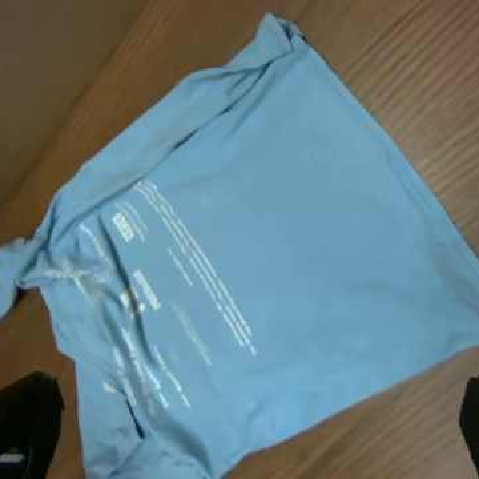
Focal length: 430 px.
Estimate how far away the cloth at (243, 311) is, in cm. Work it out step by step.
True span ≈ 42.6 cm
Edges: (116, 138), (322, 419)
Span in the image = √((322 - 116)² + (419 - 138)²) = 348 px
Distance = focal length × true span / span in the image = 430 × 42.6 / 348 = 52.6 cm
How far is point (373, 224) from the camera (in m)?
0.434
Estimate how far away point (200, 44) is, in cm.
50.8
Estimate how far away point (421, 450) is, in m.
0.424
